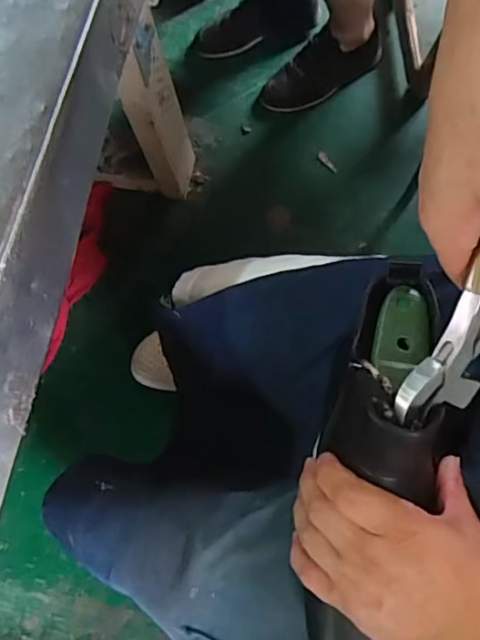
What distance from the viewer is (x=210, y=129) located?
120.9 centimetres

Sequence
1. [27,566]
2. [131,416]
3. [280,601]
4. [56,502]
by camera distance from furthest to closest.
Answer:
[131,416]
[27,566]
[56,502]
[280,601]

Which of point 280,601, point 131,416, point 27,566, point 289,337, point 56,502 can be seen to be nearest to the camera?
point 280,601

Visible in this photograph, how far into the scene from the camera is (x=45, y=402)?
3.436 ft

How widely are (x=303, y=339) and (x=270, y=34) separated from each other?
1068 millimetres

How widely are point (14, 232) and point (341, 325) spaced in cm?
25.9

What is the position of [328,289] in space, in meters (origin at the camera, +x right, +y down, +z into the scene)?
(0.075, -0.027, 0.479)

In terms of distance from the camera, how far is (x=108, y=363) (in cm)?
108.8

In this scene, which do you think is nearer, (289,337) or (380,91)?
(289,337)

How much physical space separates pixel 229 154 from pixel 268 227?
7.36 inches

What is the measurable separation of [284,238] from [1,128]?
2.596 ft

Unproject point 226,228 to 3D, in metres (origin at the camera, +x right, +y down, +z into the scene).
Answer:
(-0.026, -0.183, 1.126)

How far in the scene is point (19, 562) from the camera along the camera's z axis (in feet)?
3.20

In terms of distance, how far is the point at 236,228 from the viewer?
1.13 meters

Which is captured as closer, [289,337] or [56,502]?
[289,337]

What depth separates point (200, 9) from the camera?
134.2 cm

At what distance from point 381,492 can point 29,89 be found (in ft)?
1.11

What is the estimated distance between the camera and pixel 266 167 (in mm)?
1161

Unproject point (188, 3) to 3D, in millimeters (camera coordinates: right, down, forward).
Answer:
(-123, -761, 1347)

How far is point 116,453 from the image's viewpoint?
1.08m

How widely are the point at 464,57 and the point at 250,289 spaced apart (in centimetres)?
29.7

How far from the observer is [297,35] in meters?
1.31
